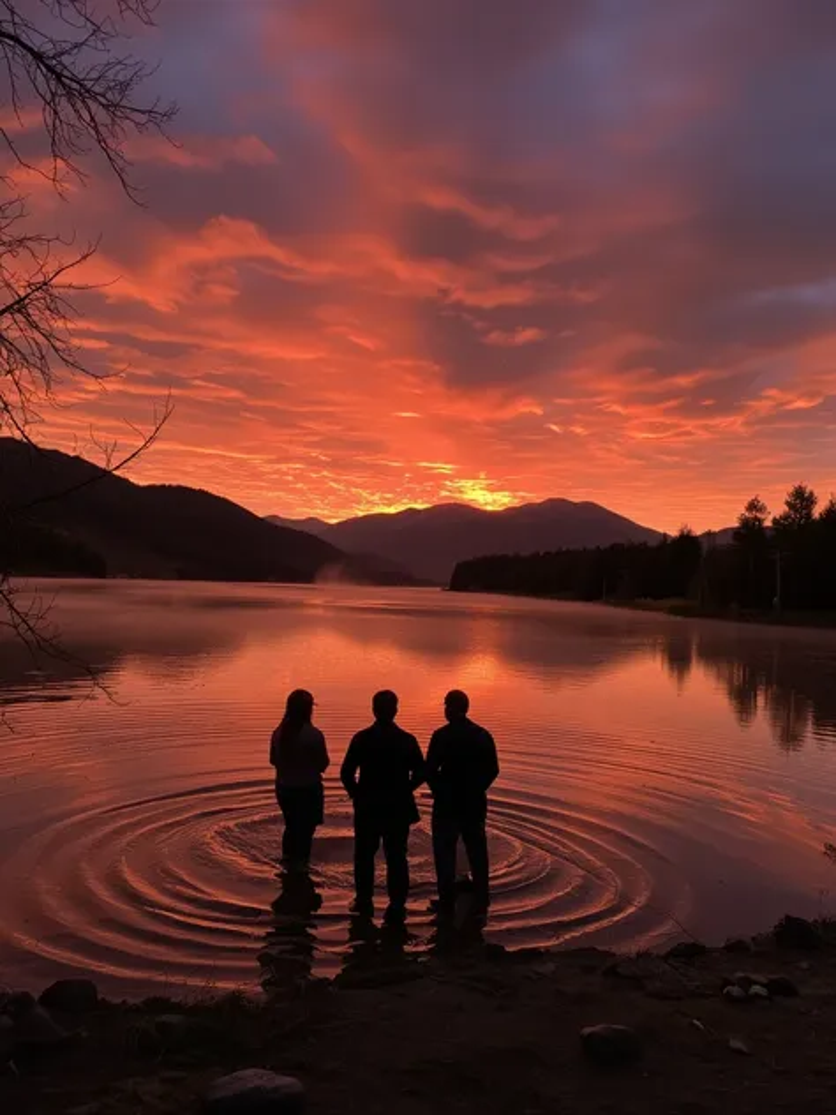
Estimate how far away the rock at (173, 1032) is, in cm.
603.1
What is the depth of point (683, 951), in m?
8.445
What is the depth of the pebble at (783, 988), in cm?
734.8
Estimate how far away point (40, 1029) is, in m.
5.891
